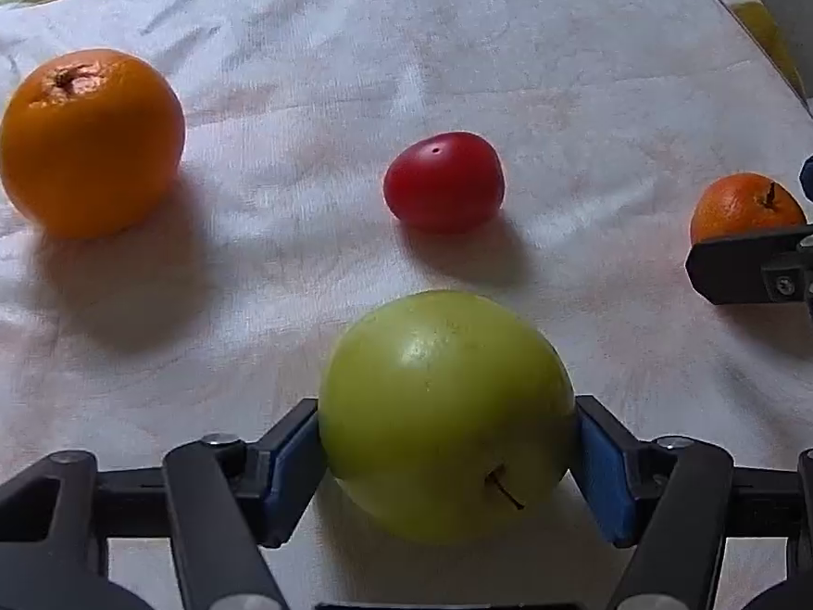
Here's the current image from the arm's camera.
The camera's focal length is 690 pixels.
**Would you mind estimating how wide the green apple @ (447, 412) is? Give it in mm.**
50mm.

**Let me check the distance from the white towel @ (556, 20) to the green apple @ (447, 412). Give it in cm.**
21.3cm.

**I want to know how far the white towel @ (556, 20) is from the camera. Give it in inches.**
11.1in.

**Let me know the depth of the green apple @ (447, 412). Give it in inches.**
4.7in.

